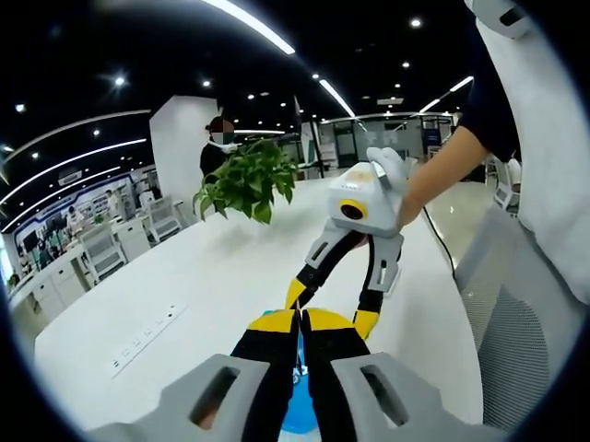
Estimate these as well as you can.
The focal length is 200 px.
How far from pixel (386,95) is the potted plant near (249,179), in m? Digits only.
5.44
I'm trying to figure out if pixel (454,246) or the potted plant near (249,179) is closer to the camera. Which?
potted plant near (249,179)
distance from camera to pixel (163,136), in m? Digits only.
2.57
